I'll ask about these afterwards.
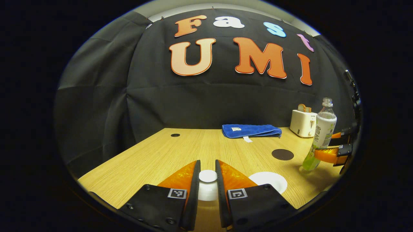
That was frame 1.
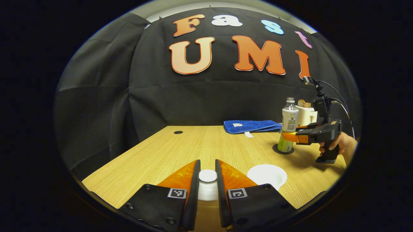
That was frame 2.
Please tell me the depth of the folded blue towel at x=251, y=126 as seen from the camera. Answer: About 0.581 metres.
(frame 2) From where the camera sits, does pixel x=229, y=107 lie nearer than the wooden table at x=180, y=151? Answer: Nope.
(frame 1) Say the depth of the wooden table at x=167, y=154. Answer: About 0.364 metres.
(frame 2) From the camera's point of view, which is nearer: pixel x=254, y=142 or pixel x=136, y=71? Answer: Pixel x=254, y=142.
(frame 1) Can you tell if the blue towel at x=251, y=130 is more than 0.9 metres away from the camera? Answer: Nope.
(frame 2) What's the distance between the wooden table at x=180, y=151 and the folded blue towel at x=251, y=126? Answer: About 0.435 metres.
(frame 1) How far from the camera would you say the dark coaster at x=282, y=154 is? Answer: About 0.303 metres.
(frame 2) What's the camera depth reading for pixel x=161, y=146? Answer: About 0.420 metres.
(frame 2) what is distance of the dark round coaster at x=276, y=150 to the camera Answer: About 0.320 metres.
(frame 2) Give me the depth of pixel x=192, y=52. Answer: About 0.560 metres.
